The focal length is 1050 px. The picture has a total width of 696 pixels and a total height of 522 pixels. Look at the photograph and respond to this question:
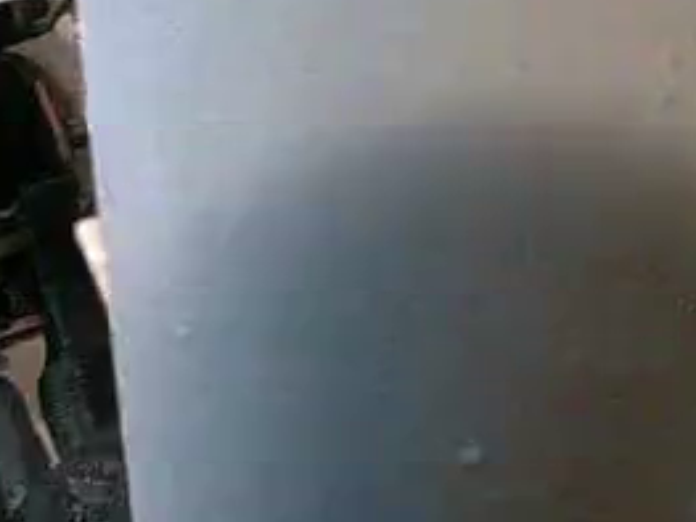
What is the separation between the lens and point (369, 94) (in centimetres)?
4.8

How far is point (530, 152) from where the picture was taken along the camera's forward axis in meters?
0.049

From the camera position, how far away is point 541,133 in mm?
48

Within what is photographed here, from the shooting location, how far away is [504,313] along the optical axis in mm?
52

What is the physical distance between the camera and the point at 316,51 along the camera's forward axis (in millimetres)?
48

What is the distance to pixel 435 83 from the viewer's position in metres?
0.047

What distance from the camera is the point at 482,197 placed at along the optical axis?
1.95 inches

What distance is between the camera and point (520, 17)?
46 mm

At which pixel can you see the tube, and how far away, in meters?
(485, 274), 0.051 meters
